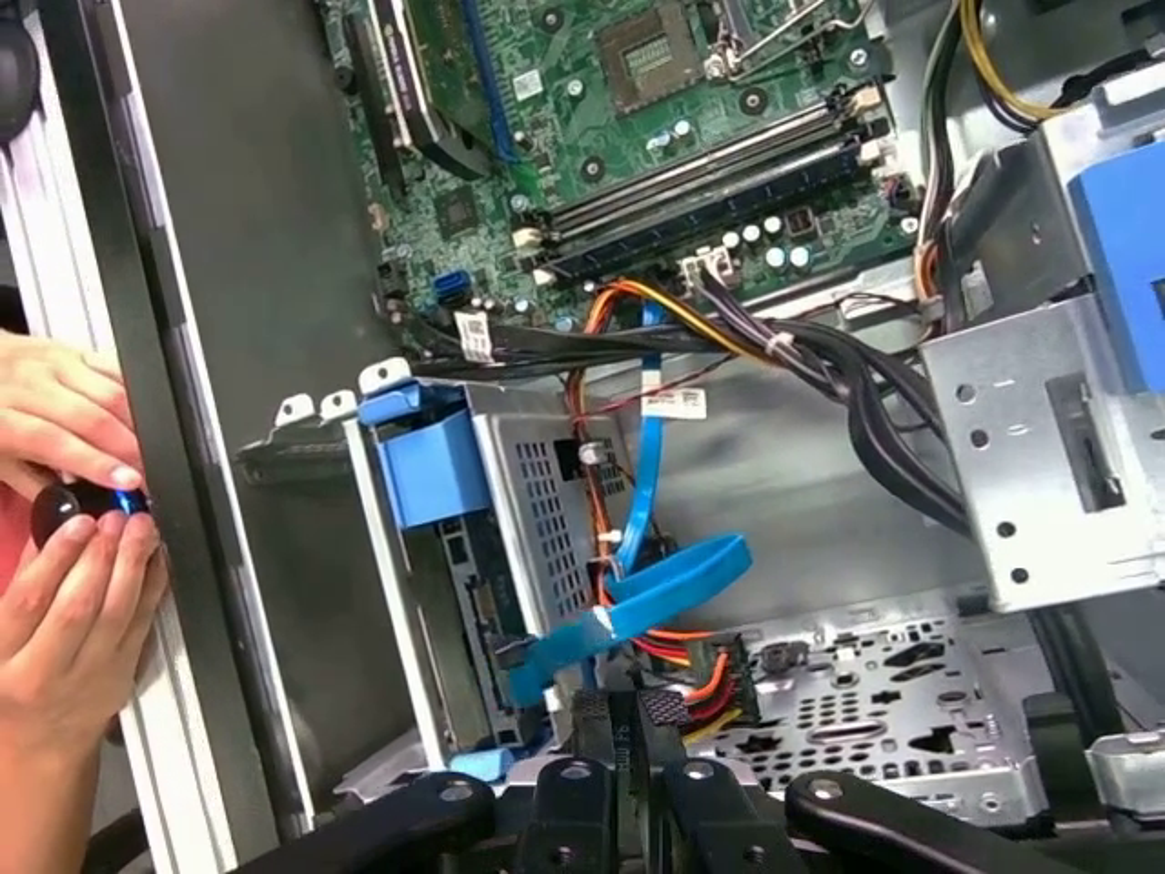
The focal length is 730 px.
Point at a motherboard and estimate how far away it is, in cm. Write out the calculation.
Location: (556, 146)
Opposite edges: (364, 176), (884, 106)
Span in pixels = √((884 - 364)² + (176 - 106)²) = 525 px
True span ≈ 25.0 cm
Depth = focal length · true span / span in pixels = 730 · 25.0 / 525 = 34.8 cm
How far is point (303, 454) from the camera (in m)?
0.27
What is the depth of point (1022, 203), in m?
0.18
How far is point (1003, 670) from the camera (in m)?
0.21
